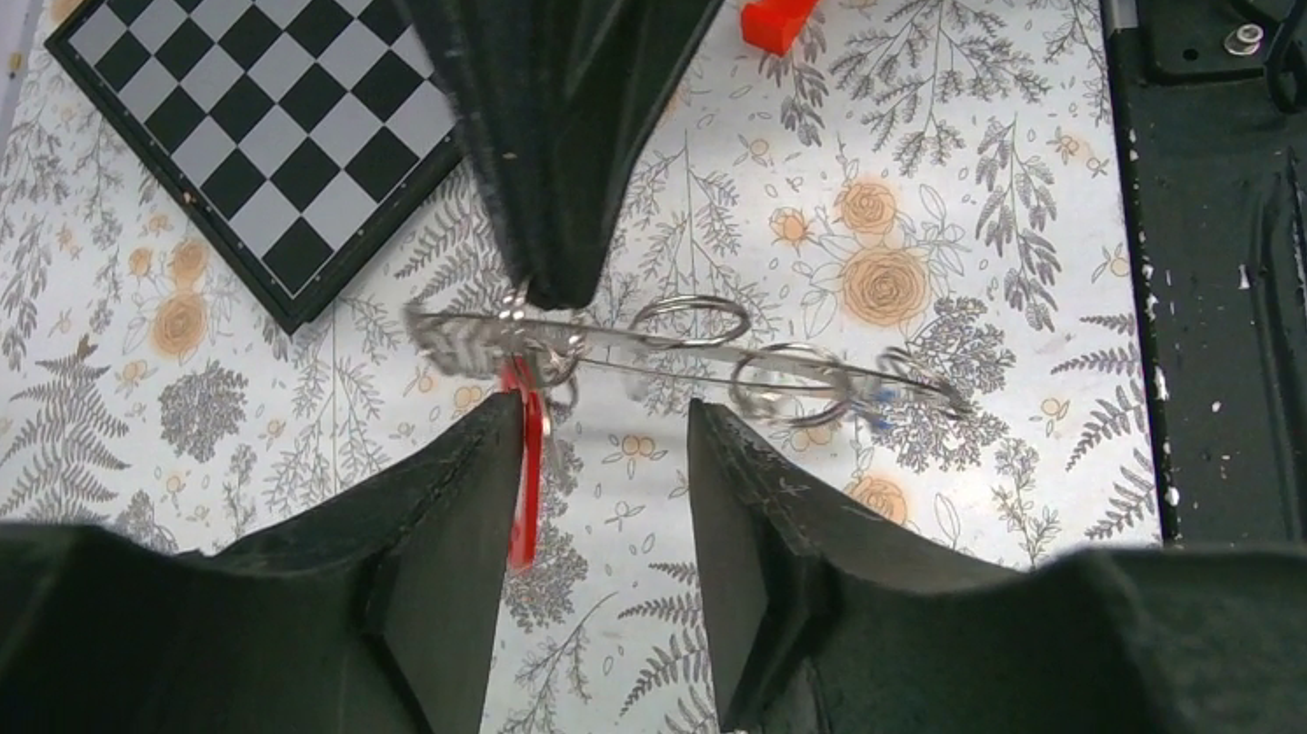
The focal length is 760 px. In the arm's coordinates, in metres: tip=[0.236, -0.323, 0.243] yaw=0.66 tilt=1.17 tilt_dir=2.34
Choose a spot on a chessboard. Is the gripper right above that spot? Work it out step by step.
Chessboard: at (242, 53)
Where the gripper would land: (723, 495)
Error right in the picture: about -0.289 m
Error up in the picture: about 0.277 m
Picture right, in the arm's axes = (cos(yaw), sin(yaw)) = (cos(0.66), sin(0.66)) = (0.790, 0.613)
Picture up, in the arm's axes = (-sin(yaw), cos(yaw)) = (-0.613, 0.790)
Move = error right * picture right + error up * picture up = -0.289 * (0.790, 0.613) + 0.277 * (-0.613, 0.790) = (-0.398, 0.042) m
Target = tip + move = (0.236, -0.323) + (-0.398, 0.042) = (-0.162, -0.281) m
Length of the move = sqrt((-0.398)^2 + 0.042^2) = 0.400 m
Lined up (within 0.02 m)? 0.400 >= 0.02, so no
